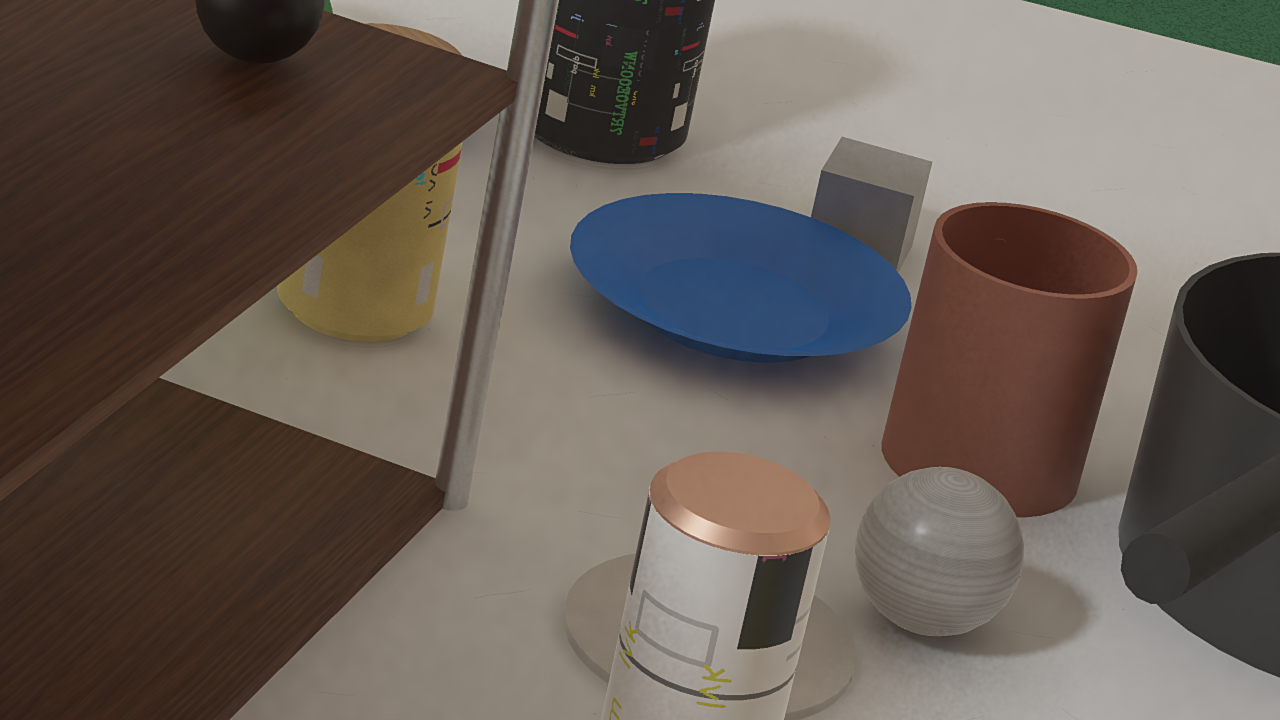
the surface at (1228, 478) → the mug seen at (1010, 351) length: 0.10 m
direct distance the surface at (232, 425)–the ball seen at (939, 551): 0.26 m
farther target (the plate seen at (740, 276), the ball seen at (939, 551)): The plate
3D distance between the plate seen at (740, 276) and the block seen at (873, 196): 0.07 m
